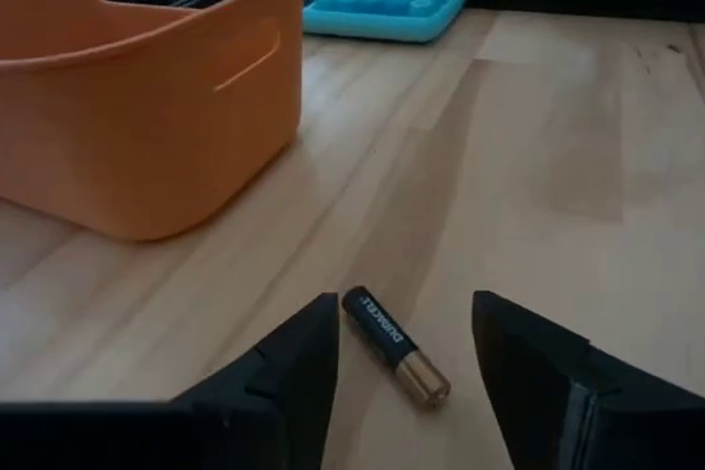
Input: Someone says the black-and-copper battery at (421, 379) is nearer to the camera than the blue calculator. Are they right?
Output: yes
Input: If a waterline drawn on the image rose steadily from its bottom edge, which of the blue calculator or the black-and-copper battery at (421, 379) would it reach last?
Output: the blue calculator
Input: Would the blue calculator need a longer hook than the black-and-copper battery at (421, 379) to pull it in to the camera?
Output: yes
